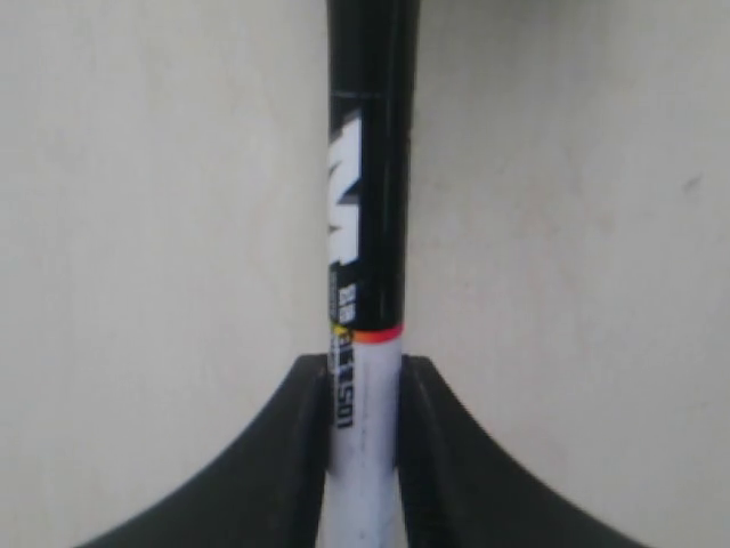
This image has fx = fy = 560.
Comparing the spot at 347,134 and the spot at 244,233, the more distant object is the spot at 244,233.
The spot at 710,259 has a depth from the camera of 13.3 cm.
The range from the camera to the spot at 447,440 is 8.3 cm.
